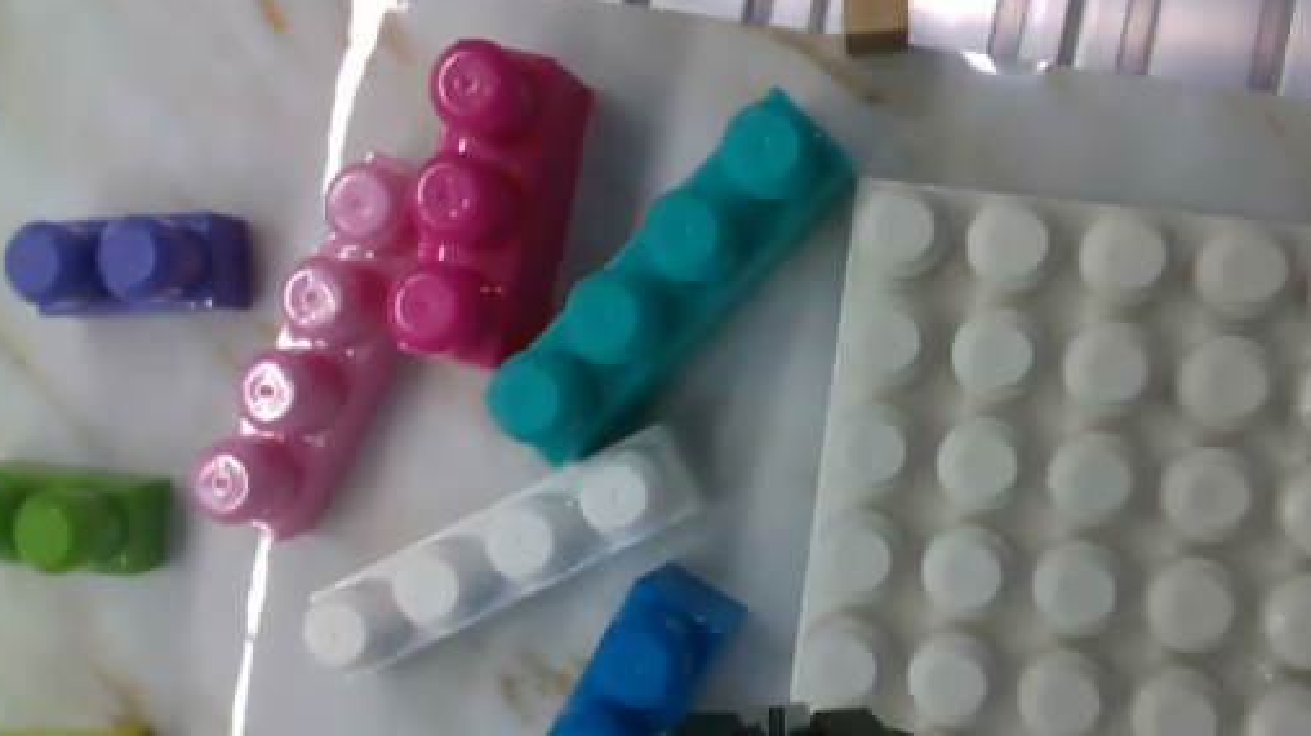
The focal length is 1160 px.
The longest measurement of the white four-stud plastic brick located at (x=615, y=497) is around 5.1 inches.
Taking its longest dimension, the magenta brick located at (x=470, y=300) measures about 3.5 inches.
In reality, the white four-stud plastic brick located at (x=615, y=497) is 1.2 inches wide.
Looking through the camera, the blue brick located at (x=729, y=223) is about 12.6 inches away.
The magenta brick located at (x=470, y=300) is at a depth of 13.0 inches.
